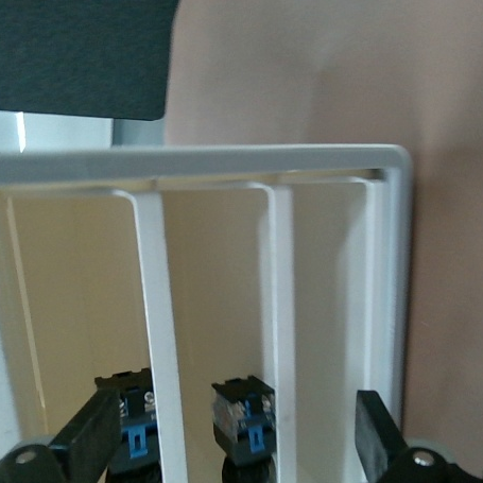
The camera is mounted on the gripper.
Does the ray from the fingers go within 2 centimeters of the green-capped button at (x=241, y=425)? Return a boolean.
False
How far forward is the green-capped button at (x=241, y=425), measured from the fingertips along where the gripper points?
About 66 millimeters.
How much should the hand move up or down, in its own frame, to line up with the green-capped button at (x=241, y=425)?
39 millimeters down.
